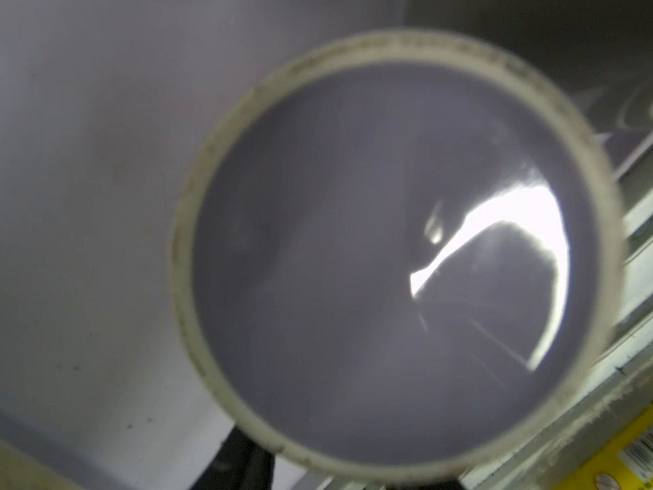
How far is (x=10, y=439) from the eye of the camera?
170 millimetres

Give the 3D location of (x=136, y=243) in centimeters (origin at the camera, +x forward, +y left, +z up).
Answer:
(14.0, 9.5, 0.1)

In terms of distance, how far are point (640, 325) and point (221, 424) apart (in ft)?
0.748

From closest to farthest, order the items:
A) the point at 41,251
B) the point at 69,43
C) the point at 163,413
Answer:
the point at 69,43, the point at 41,251, the point at 163,413

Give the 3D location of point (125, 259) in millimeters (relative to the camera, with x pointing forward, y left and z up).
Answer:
(143, 103, -7)

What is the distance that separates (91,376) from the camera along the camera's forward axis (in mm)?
165

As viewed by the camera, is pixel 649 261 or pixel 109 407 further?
pixel 109 407

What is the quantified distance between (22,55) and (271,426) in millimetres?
177

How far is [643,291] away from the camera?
0.424 feet

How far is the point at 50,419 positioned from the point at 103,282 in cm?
10.2

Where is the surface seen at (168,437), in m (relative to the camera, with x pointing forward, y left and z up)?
(0.172, 0.096, -0.109)

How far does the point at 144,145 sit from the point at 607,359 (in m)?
0.248

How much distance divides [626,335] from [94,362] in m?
0.285

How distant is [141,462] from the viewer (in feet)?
0.589

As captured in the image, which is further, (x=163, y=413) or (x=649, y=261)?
(x=163, y=413)

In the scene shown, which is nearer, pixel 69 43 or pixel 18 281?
pixel 69 43

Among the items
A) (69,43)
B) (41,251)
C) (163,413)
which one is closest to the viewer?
(69,43)

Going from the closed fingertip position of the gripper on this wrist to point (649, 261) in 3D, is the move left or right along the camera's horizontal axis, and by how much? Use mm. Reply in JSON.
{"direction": "right", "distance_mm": 150}

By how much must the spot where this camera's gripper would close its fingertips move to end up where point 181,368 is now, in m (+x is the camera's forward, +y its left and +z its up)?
(0.062, 0.083, -0.016)

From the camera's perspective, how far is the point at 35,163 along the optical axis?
0.133 meters

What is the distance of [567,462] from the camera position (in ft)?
0.498

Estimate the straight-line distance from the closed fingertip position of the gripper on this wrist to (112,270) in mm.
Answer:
127

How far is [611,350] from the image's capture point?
0.139m

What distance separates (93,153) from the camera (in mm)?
129

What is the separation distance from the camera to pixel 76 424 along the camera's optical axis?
0.176 m

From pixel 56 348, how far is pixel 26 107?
0.120 meters

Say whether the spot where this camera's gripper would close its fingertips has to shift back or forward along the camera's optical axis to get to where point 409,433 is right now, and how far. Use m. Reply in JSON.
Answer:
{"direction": "back", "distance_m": 0.040}
